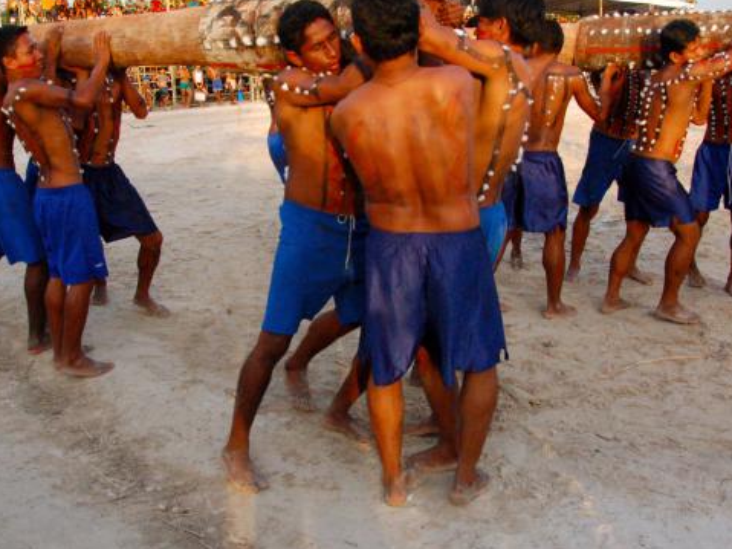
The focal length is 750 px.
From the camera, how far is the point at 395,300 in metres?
2.78

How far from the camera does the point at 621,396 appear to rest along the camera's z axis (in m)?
4.08

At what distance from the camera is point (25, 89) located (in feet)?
13.1

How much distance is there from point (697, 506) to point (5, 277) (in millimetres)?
5622

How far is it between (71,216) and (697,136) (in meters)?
11.1

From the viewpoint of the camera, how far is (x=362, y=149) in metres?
2.67

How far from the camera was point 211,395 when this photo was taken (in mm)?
4009

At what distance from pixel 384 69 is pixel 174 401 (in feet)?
7.19

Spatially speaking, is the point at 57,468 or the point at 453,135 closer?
the point at 453,135

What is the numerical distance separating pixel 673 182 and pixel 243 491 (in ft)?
11.7

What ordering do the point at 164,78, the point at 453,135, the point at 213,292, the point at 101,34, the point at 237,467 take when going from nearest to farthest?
the point at 453,135 < the point at 237,467 < the point at 101,34 < the point at 213,292 < the point at 164,78

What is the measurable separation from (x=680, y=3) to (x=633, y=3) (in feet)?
5.82

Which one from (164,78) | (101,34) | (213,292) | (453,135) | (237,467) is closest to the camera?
(453,135)

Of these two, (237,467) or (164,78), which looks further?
(164,78)

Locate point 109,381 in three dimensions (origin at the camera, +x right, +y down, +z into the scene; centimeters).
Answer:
(-146, 61, 424)

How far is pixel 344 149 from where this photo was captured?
9.03 ft

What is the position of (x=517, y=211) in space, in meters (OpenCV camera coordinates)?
(1.09, -0.45, 5.43)

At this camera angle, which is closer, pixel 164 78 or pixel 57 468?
pixel 57 468

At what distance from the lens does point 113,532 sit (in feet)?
9.54

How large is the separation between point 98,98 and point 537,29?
2563mm

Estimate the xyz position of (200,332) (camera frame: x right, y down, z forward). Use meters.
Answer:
(-1.10, 0.39, 5.00)

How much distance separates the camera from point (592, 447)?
11.4 ft

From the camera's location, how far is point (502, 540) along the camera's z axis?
2.78m
